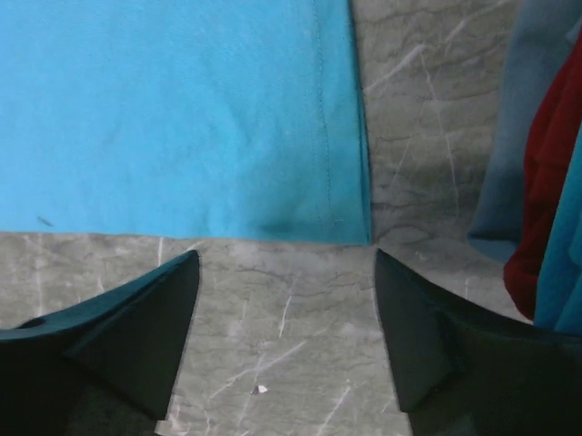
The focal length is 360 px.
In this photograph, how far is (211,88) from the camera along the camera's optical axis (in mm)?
150

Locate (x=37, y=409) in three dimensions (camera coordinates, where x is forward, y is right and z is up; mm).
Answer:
(61, -45, -33)

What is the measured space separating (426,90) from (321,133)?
43mm

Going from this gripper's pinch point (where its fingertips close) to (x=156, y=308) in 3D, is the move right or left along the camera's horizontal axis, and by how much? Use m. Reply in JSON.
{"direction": "left", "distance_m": 0.036}

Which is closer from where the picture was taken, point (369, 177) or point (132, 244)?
point (369, 177)

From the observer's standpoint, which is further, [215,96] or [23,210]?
[23,210]

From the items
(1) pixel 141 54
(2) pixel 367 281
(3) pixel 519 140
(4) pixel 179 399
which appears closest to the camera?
(3) pixel 519 140

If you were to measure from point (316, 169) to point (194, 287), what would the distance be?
7.0 centimetres

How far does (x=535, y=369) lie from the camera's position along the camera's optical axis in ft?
0.159

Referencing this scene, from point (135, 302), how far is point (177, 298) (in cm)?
3.0

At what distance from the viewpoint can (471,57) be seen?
124mm

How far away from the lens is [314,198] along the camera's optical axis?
0.161m

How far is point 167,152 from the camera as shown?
0.168m

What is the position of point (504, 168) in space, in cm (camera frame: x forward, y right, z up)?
(13.1, 7.6, 1.8)

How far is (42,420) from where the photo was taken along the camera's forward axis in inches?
2.49

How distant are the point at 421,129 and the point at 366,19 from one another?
0.147 ft

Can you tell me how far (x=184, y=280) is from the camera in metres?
0.128

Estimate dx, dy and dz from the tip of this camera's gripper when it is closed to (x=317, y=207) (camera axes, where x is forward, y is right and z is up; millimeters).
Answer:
(13, 14, 22)

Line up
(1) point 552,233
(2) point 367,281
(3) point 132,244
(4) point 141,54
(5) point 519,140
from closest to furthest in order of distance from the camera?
(1) point 552,233 < (5) point 519,140 < (4) point 141,54 < (2) point 367,281 < (3) point 132,244

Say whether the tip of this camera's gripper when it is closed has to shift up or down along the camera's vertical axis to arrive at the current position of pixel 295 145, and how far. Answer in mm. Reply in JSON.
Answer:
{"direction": "up", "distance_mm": 48}

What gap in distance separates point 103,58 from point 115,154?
1.74 inches

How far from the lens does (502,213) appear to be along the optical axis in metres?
0.134

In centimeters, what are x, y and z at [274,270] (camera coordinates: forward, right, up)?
(18.3, -1.2, -2.8)

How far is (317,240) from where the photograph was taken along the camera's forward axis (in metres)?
0.170

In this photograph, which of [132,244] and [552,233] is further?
[132,244]

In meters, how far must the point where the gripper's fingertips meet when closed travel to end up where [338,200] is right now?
0.036

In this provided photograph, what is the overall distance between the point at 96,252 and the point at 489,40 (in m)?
0.218
